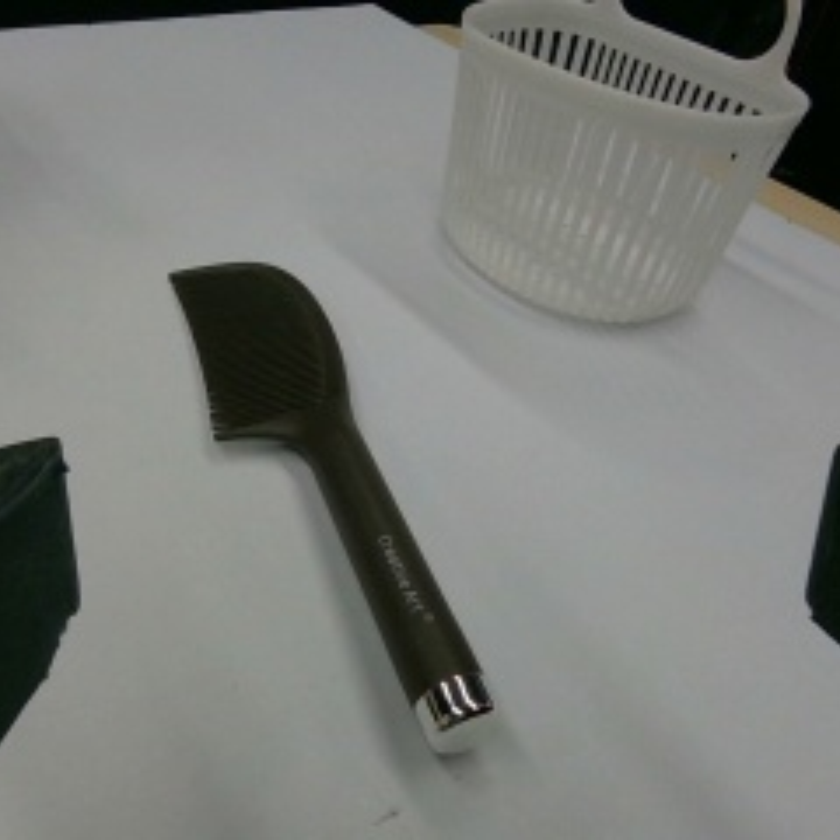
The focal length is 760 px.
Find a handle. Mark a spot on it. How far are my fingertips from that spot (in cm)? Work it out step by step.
Where the fingertips would meet: pixel (436, 463), depth ≈ 11.2 cm
Handle: pixel (435, 666), depth ≈ 17.4 cm
Ahead = object depth - fingertip depth = 17.4 - 11.2 = 6.2 cm
Right of the fingertips ≈ 0.5 cm
Down from the fingertips ≈ 5.0 cm
Total distance = sqrt(ahead^2 + right^2 + down^2) = sqrt(6.2^2 + 0.5^2 + 5.0^2) = 8.0 cm
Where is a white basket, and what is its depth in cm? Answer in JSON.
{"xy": [621, 127], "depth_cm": 26.2}
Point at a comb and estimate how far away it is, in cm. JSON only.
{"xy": [257, 320], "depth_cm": 29.0}
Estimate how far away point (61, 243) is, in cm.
32.6
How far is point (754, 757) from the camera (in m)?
0.190
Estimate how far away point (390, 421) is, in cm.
26.6
